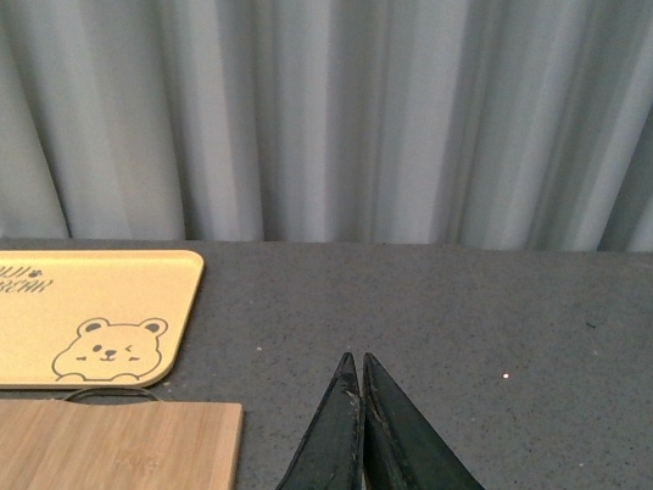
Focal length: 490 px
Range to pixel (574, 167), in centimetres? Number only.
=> 65.2
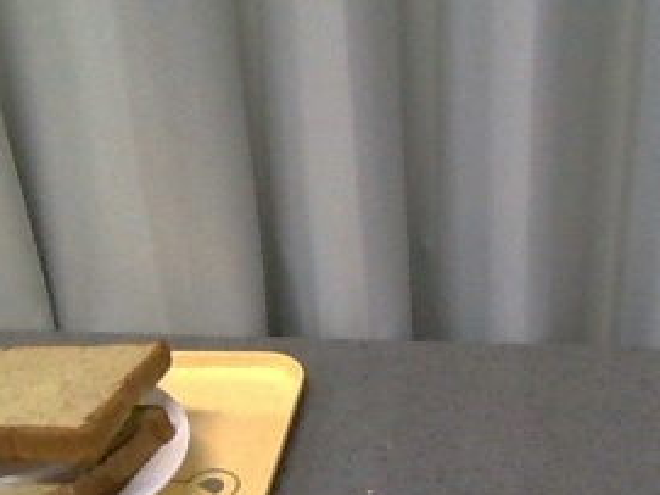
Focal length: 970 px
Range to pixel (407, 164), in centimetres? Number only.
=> 70.5
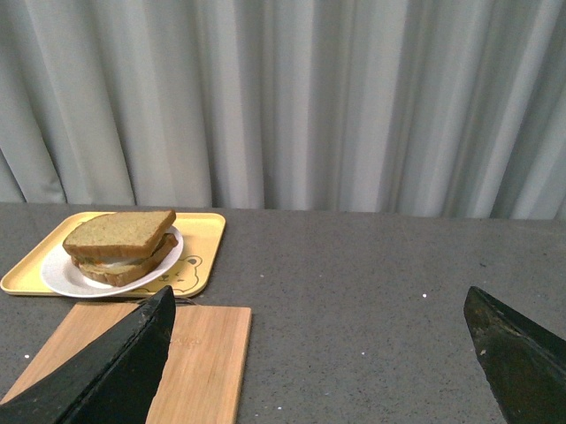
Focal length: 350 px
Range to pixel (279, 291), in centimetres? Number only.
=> 51.2
